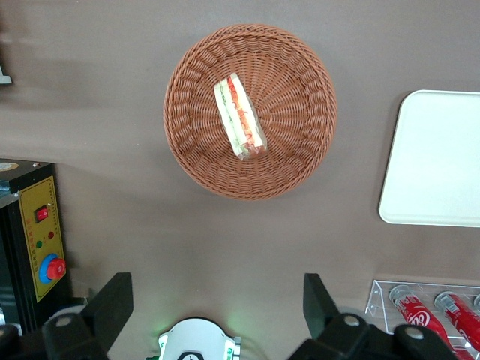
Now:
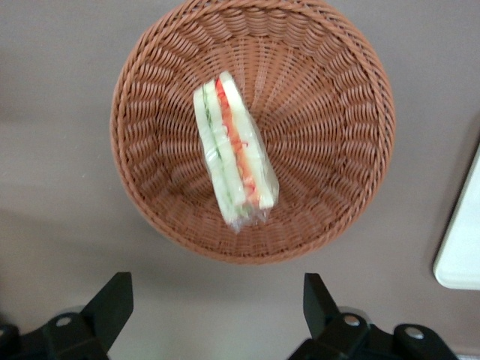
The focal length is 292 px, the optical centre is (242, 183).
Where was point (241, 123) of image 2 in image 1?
[243, 101]
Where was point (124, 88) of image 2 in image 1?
[174, 82]
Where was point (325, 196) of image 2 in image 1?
[298, 154]
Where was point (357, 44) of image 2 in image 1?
[310, 56]
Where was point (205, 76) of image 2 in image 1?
[220, 76]
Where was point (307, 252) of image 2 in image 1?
[287, 189]
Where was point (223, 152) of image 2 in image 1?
[233, 117]
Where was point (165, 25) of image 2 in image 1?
[200, 46]
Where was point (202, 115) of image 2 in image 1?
[220, 98]
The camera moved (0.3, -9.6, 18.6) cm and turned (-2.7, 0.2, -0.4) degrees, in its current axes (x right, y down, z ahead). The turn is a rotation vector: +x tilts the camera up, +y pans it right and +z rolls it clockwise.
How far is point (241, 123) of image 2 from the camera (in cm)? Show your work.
In image 1: (243, 101)
Lens distortion: small
Without the rotation = (243, 101) rotated by (2.7, -0.2, 0.4) degrees = (243, 86)
Parallax in y = 86 − 123 = -37 px
Pixels from centre = 86 − 183 = -97 px
Depth = (focal length × move down − pixels from centre × move ahead) / parallax = (292 × (-9.6) − (-97) × 18.6) / (-37) = (-2803.2 − (-1804.2)) / (-37) = -999 / (-37) = 27.0 cm
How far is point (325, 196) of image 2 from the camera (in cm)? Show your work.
In image 1: (298, 154)
Lens distortion: small
Without the rotation = (298, 154) rotated by (2.7, -0.2, 0.4) degrees = (298, 140)
Parallax in y = 140 − 196 = -56 px
Pixels from centre = 140 − 183 = -43 px
Depth = (focal length × move down − pixels from centre × move ahead) / parallax = (292 × (-9.6) − (-43) × 18.6) / (-56) = (-2803.2 − (-799.8)) / (-56) = -2003.4 / (-56) = 35.8 cm
